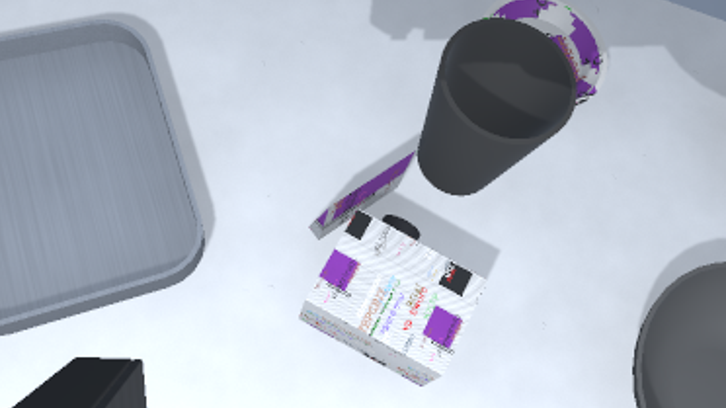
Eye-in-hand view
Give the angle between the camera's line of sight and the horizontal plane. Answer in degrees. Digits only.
68

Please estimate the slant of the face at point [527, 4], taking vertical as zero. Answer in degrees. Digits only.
43

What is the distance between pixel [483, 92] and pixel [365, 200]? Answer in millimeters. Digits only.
96

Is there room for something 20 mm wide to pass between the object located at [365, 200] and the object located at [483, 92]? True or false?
False.

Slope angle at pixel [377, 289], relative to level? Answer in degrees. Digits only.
0

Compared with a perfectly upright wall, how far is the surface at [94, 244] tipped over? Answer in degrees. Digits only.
90

